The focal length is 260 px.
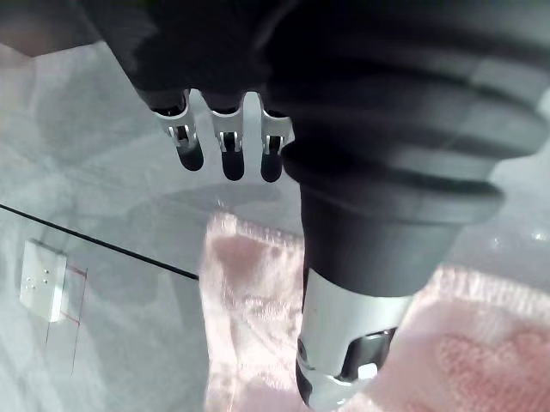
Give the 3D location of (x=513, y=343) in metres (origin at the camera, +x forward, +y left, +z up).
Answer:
(0.147, -0.132, -0.074)

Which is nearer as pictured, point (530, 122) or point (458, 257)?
point (530, 122)

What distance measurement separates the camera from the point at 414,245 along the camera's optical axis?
6.1cm

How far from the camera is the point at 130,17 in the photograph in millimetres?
61

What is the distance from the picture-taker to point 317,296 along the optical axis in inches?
3.01

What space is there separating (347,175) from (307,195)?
12 mm

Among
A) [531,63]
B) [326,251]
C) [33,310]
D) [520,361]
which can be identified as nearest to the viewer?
[531,63]

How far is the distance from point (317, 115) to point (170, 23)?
0.136ft

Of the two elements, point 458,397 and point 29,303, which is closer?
point 458,397

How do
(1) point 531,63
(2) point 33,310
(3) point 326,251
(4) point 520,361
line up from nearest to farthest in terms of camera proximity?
(1) point 531,63 < (3) point 326,251 < (4) point 520,361 < (2) point 33,310

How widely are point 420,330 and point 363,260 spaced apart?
13.7cm

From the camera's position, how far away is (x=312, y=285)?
0.077 meters

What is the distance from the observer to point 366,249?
0.063 m

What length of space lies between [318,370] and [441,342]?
0.115 metres

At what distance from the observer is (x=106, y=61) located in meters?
0.285

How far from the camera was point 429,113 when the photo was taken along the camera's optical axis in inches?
1.91

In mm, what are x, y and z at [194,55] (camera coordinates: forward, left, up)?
(68, 23, 41)

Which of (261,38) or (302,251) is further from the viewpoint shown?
(302,251)

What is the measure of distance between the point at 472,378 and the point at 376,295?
139 millimetres

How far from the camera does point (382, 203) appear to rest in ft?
0.186

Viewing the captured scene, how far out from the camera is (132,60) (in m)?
0.074

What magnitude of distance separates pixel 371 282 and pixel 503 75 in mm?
50

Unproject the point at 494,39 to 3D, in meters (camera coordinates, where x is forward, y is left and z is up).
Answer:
(0.042, -0.035, 0.029)
